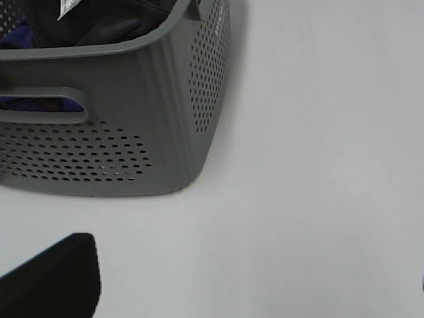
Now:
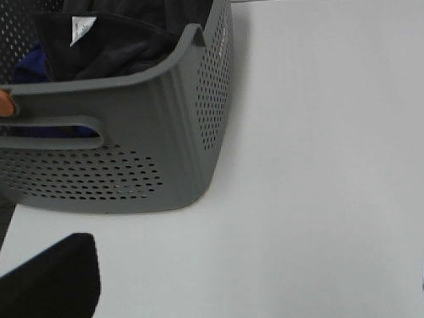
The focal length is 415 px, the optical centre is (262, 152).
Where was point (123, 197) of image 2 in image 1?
[109, 179]
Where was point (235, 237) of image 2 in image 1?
[226, 225]
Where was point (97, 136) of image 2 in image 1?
[81, 110]
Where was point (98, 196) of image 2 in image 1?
[82, 178]
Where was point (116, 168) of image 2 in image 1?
[102, 146]
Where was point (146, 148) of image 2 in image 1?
[134, 126]
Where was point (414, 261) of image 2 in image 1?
[413, 253]
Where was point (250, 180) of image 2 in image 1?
[244, 167]
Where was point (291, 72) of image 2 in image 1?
[289, 58]
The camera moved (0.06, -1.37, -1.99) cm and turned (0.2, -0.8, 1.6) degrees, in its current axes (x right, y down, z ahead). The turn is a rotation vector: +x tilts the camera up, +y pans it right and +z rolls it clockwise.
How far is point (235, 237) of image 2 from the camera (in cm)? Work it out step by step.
In image 1: (226, 225)
Lens distortion: small
Without the rotation = (226, 225) rotated by (-0.2, 0.8, -1.6) degrees = (234, 227)
Parallax in y = 227 - 237 = -10 px
Pixels from centre = 227 - 152 = 75 px
Depth = (focal length · move down - pixels from centre · move ahead) / parallax = (415 · (-1.37) - 75 · (-1.99)) / (-10) = (-568.55 - (-149.25)) / (-10) = -419.3 / (-10) = 41.9 cm
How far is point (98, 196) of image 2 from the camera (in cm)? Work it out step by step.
In image 1: (82, 178)
Lens distortion: small
Without the rotation = (82, 178) rotated by (-0.2, 0.8, -1.6) degrees = (90, 184)
Parallax in y = 184 - 196 = -12 px
Pixels from centre = 184 - 152 = 32 px
Depth = (focal length · move down - pixels from centre · move ahead) / parallax = (415 · (-1.37) - 32 · (-1.99)) / (-12) = (-568.55 - (-63.68)) / (-12) = -504.87 / (-12) = 42.1 cm
